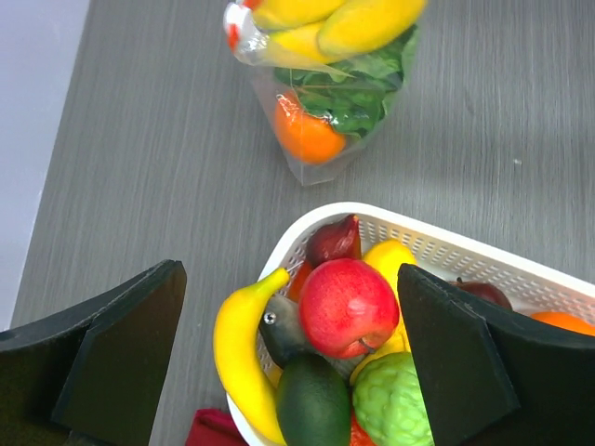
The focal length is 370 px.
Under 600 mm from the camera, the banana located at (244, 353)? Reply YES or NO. YES
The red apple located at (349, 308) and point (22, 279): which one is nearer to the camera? I'd say the red apple located at (349, 308).
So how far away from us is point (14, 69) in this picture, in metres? Maybe 0.457 m.
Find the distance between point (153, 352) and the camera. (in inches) Close to 4.6 in.
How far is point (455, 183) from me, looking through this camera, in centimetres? Around 40.9 cm.
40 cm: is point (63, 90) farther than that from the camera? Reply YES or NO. YES
